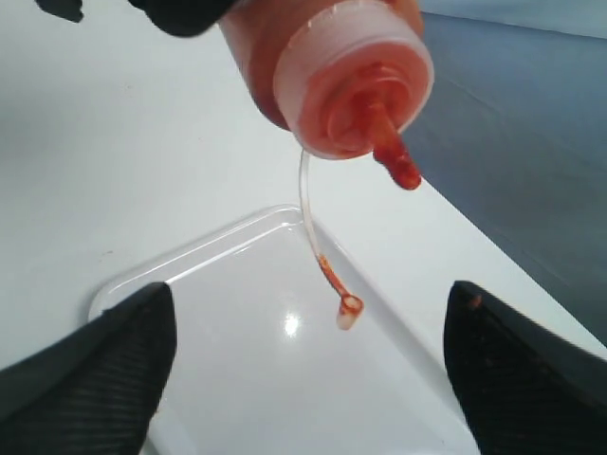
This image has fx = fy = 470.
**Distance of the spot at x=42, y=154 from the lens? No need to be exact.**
0.39 m

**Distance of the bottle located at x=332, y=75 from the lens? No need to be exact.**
0.13 m

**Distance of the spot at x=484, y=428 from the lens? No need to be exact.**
0.09 m

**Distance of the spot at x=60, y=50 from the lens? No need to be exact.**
0.47 m

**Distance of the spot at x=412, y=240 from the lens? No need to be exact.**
0.45 m

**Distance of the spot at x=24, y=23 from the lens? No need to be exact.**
0.48 m

